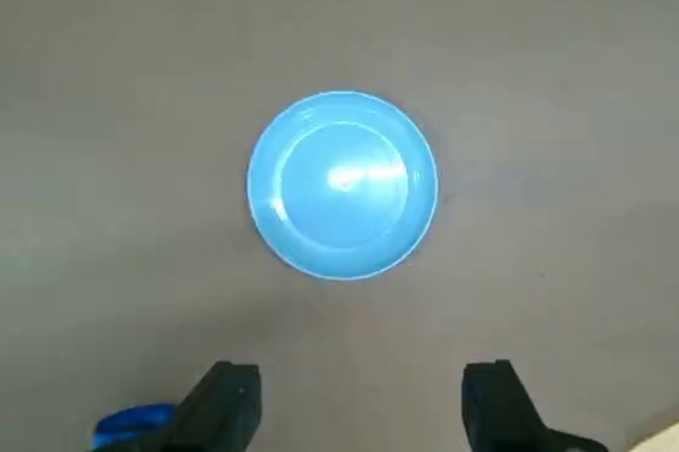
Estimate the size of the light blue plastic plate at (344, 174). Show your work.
Real size ≈ 19.8 cm
Edge pixels: (247, 185), (437, 185)
Size in the image = 437 - 247 = 190 px
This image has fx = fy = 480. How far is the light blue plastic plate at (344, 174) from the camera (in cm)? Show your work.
Depth = focal length * real size / size in the image = 480 * 19.8 / 190 = 50.0 cm
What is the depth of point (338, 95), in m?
0.49
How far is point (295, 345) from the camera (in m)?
0.52
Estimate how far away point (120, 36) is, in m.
0.48
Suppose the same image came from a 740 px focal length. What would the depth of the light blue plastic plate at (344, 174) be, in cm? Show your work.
Depth = focal length * real size / size in the image = 740 * 19.8 / 190 = 77.1 cm
